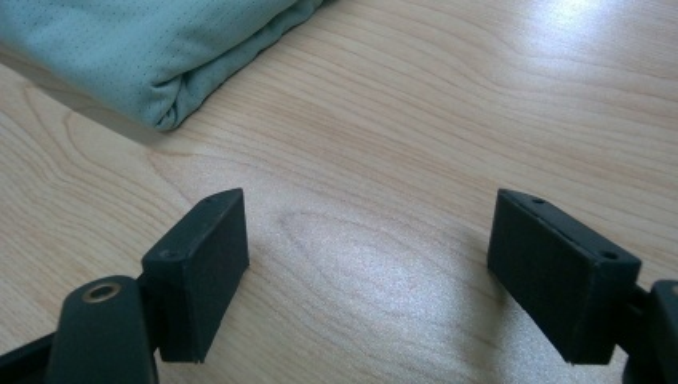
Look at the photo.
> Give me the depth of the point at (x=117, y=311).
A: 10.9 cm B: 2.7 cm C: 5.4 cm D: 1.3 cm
C: 5.4 cm
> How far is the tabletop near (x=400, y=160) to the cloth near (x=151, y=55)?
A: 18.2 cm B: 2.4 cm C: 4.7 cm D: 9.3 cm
D: 9.3 cm
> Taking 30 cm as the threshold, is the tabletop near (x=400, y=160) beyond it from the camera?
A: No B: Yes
A: No
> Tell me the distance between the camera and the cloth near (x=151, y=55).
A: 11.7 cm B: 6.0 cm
A: 11.7 cm
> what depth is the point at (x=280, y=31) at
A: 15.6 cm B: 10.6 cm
A: 15.6 cm
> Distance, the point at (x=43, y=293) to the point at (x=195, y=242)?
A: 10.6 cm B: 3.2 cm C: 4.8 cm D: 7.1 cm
D: 7.1 cm
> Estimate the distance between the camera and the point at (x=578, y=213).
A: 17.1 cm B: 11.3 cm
B: 11.3 cm
